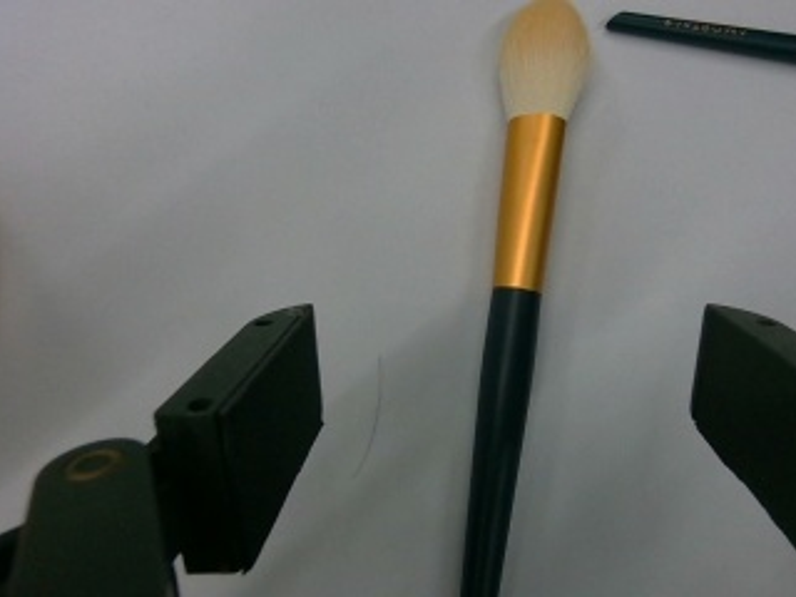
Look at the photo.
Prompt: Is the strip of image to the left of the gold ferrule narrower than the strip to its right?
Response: no

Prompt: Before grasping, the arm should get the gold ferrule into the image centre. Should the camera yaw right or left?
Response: right

